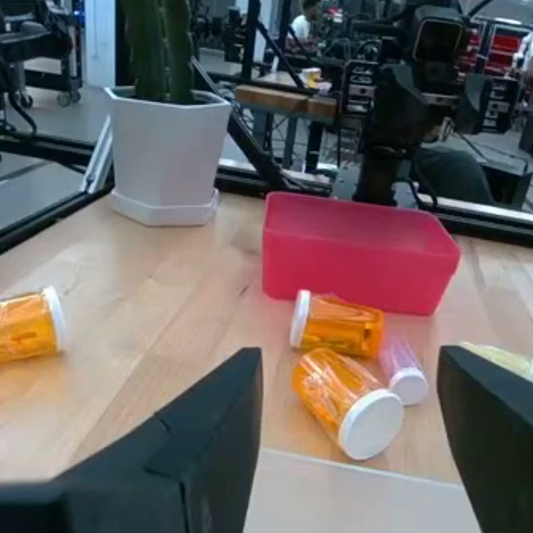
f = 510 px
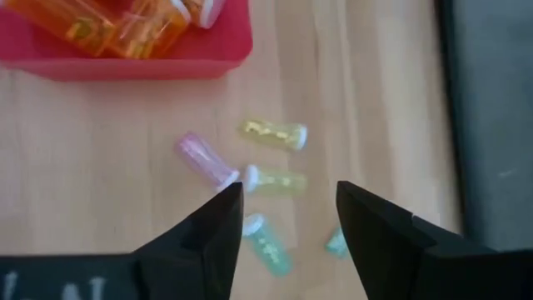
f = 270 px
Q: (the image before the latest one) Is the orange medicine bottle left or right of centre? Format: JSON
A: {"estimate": "right"}
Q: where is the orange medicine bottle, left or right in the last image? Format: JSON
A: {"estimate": "left"}
